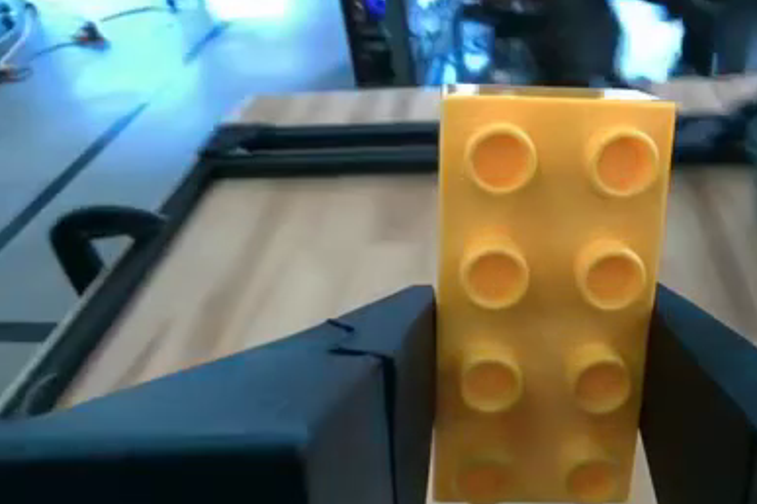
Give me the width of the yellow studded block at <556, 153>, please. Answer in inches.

approximately 1.2 inches

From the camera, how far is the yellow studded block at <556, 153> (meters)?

approximately 0.088 meters

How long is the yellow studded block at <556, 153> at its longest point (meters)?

approximately 0.061 meters

